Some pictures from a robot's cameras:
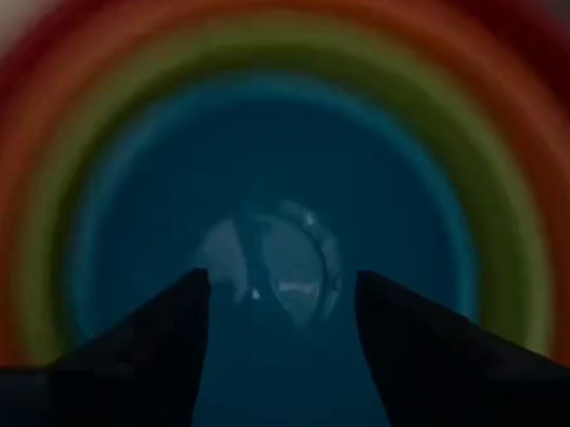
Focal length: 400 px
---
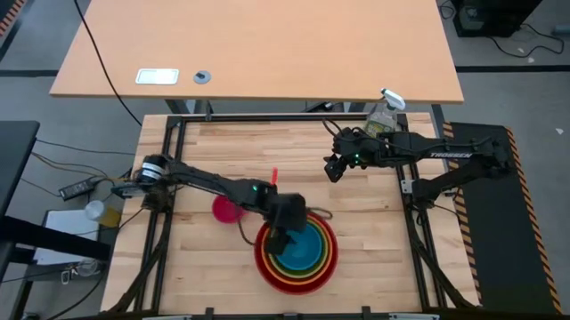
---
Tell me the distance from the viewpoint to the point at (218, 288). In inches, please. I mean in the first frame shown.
~6.3 inches
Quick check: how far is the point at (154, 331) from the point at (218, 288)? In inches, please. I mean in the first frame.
~3.7 inches
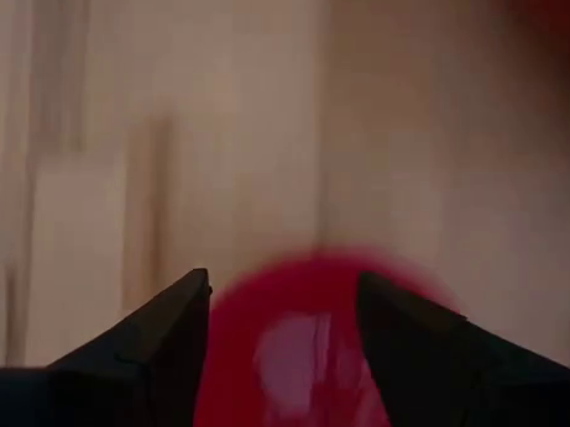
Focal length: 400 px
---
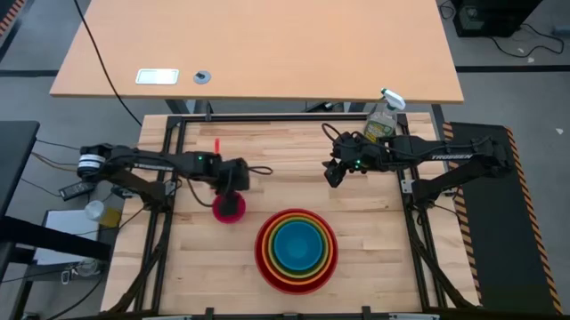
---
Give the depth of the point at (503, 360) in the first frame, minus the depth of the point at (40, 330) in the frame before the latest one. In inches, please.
-4.7 inches
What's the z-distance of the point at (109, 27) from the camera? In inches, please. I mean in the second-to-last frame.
~7.6 inches
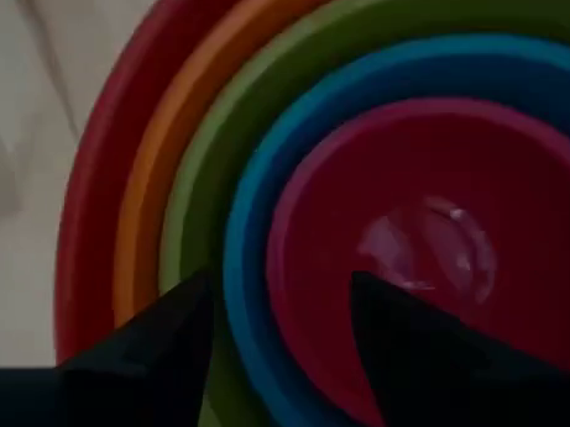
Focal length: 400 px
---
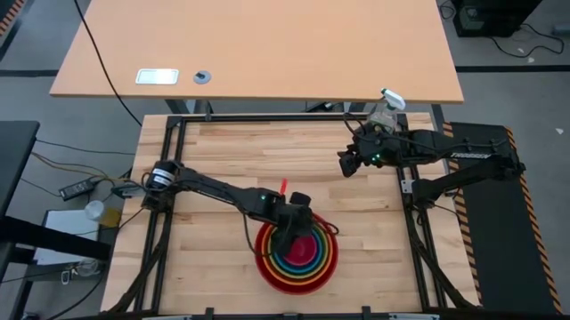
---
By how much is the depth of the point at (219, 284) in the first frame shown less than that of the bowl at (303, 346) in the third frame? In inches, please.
1.0 inches
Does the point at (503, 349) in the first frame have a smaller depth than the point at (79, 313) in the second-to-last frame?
Yes
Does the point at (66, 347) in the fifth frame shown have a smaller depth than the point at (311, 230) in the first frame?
Yes
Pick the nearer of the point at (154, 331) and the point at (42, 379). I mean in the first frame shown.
The point at (42, 379)
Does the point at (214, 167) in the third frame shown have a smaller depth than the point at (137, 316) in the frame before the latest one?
No
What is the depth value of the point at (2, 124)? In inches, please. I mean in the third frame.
~7.3 inches
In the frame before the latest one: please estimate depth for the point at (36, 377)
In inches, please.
~1.3 inches
